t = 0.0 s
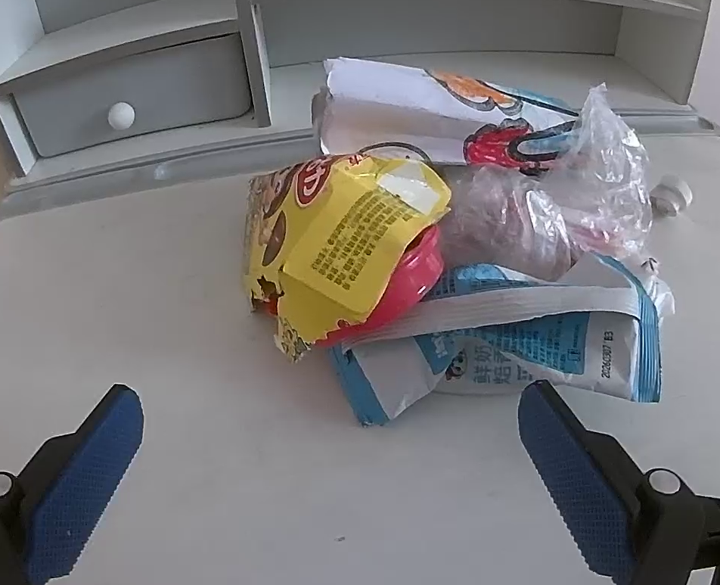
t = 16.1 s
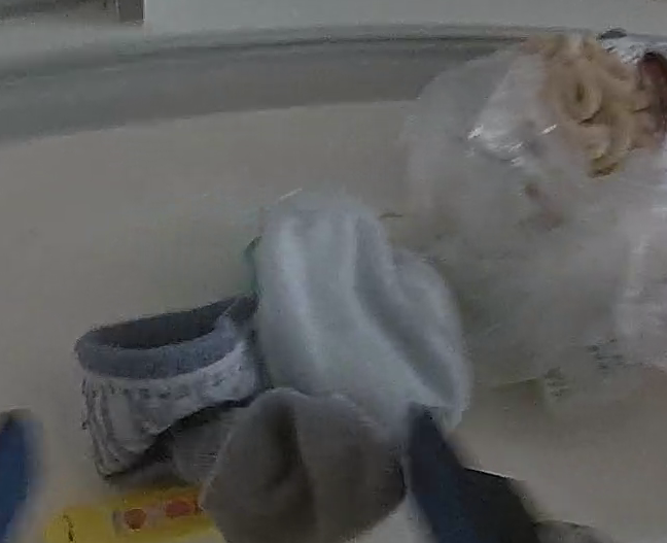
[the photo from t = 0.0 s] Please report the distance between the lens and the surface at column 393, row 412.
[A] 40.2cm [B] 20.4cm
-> [B] 20.4cm
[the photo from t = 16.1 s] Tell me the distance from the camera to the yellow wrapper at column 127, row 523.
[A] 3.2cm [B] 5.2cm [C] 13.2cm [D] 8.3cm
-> [C] 13.2cm
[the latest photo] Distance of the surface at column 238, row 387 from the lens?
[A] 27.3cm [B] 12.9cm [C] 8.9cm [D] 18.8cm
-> [B] 12.9cm
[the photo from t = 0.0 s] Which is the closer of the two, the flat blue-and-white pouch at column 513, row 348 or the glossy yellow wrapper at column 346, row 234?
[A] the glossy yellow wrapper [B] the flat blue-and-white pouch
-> [A] the glossy yellow wrapper
